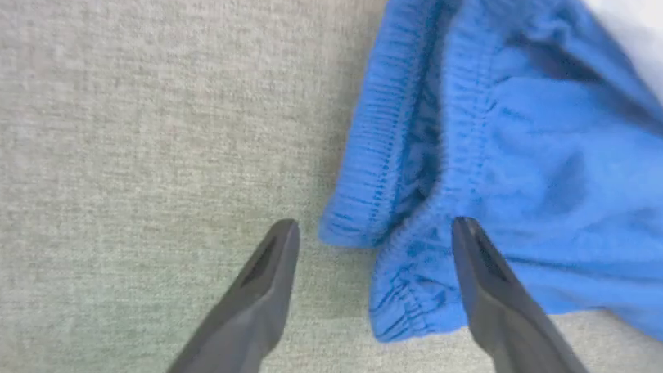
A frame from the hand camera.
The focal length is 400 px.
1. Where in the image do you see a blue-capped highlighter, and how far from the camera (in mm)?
no blue-capped highlighter in this image
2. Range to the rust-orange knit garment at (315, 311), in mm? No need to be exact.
not in this picture
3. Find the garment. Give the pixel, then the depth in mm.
(576, 192), 122 mm
